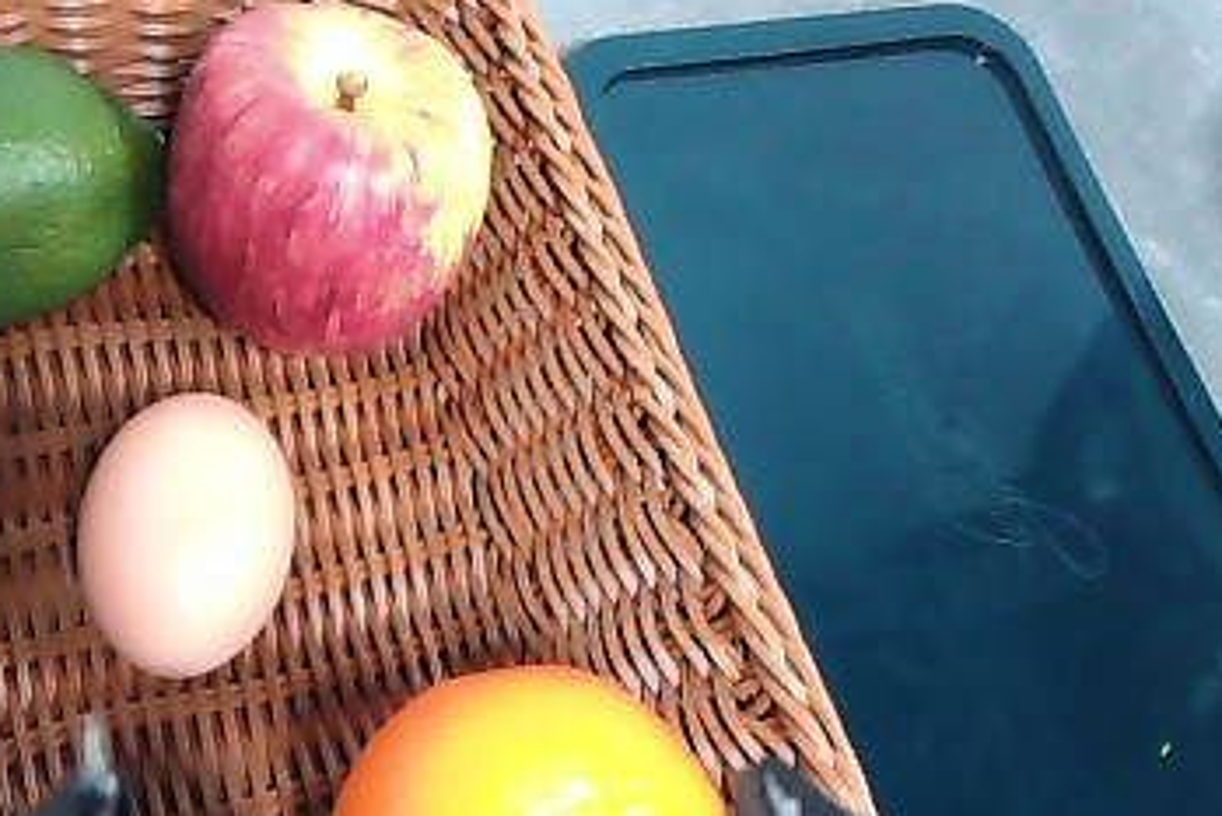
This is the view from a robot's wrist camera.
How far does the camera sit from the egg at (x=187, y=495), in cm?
31.7 cm

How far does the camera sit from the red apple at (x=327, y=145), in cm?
32.3 cm

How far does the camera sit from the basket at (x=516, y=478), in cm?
37.1 cm

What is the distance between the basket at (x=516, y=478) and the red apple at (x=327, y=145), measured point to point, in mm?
93 mm

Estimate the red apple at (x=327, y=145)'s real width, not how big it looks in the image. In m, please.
0.068 m

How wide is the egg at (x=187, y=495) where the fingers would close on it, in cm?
4.2 cm

